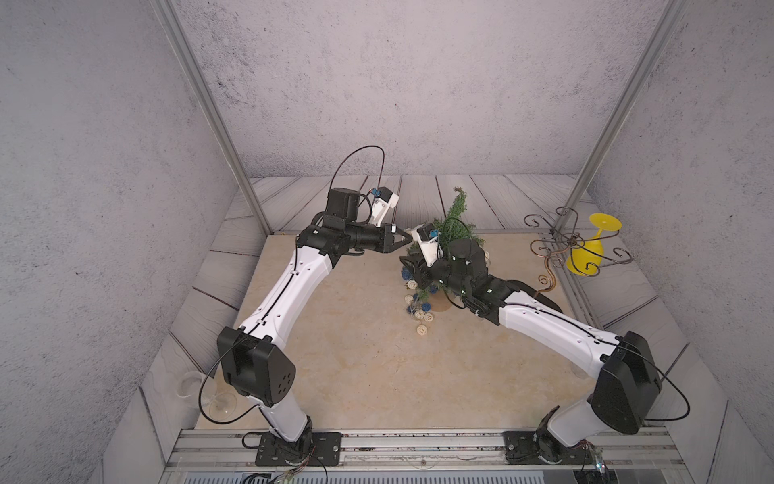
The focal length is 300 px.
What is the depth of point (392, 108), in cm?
90.8
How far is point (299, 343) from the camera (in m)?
0.933
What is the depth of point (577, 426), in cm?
56.7
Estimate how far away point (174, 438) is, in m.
0.756
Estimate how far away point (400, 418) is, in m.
0.797
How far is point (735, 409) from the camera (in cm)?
61.4
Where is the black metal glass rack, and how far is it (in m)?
(562, 231), 1.242 m
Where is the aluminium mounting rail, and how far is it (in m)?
(371, 453), 0.742 m
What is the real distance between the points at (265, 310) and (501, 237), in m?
0.991
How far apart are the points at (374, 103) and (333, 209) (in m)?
0.471
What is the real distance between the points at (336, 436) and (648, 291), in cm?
90.5
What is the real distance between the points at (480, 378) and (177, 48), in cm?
117.3
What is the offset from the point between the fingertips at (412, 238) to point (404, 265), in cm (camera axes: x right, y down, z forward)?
-1.9, 6.5, 0.7
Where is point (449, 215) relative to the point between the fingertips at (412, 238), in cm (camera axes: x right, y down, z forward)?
9.2, -5.6, 1.0
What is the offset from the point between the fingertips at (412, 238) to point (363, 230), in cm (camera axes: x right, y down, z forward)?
-11.1, -1.3, -8.5
